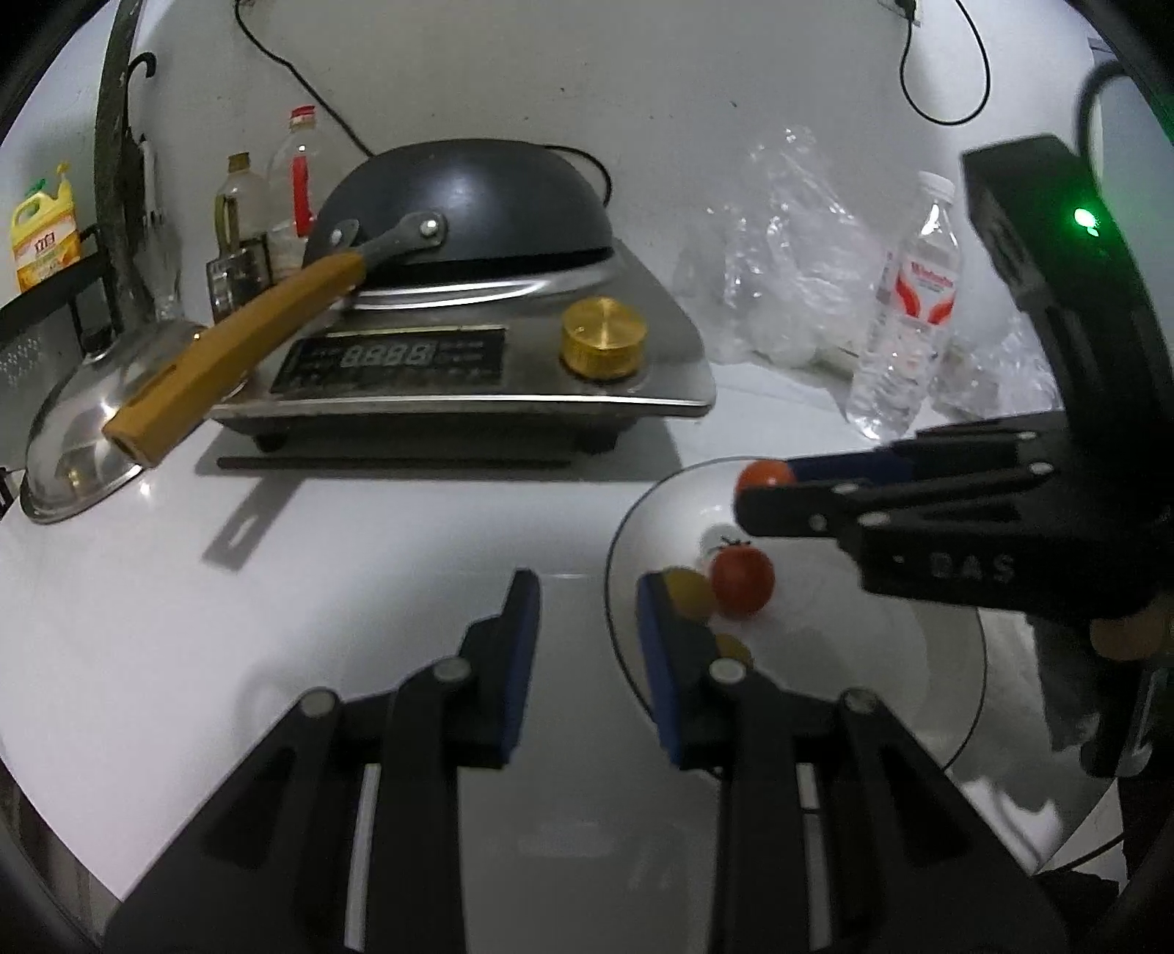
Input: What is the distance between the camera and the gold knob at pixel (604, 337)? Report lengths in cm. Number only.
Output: 18.9
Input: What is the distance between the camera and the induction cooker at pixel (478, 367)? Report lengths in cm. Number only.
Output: 20.5
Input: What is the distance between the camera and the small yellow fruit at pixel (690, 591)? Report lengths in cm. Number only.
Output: 15.7
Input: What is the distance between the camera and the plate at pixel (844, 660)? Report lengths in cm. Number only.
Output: 15.6
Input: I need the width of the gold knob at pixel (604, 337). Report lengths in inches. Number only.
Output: 1.5
